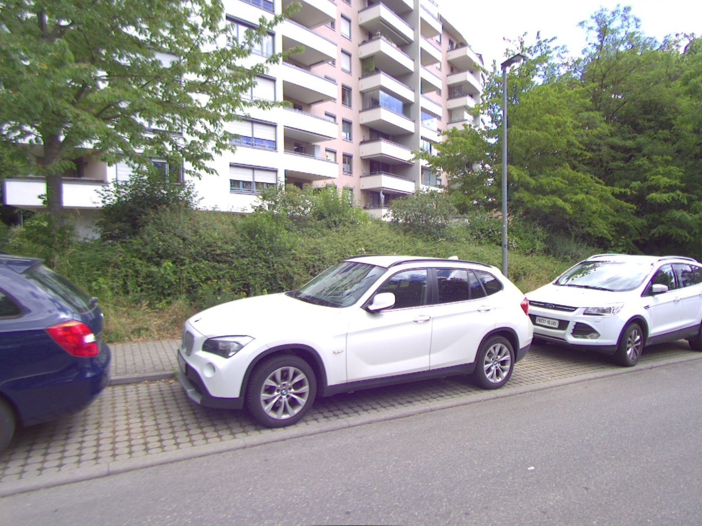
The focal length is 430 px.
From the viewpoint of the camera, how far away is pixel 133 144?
22.7 feet

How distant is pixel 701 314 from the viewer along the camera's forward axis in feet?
26.0

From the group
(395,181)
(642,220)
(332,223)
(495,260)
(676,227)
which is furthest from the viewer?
(395,181)

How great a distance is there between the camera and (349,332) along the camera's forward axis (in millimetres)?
4250

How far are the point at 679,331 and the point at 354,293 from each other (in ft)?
22.2

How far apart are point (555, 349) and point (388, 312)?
4431 mm

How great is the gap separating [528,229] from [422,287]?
10.7 meters

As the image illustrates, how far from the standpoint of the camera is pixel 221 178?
2521 cm

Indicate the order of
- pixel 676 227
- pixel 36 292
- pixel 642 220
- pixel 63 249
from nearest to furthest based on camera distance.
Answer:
pixel 36 292, pixel 63 249, pixel 676 227, pixel 642 220

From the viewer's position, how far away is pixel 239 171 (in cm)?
2616

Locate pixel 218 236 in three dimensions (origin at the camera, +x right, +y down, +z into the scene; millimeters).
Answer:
(-2570, -496, 8426)

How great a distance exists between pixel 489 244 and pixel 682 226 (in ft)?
27.6

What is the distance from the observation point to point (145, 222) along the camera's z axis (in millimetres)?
8326

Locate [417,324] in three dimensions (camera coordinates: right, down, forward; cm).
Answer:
(72, 64, 466)

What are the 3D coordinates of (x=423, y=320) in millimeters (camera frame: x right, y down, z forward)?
(791, 603, 4689)

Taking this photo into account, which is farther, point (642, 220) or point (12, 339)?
point (642, 220)

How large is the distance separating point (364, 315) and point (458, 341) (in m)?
1.29

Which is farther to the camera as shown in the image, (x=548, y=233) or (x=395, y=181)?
(x=395, y=181)

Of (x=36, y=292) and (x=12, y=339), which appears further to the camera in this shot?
(x=36, y=292)

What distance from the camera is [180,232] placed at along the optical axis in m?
8.18

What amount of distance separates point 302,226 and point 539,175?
866cm

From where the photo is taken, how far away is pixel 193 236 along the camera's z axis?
324 inches

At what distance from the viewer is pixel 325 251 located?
958 cm
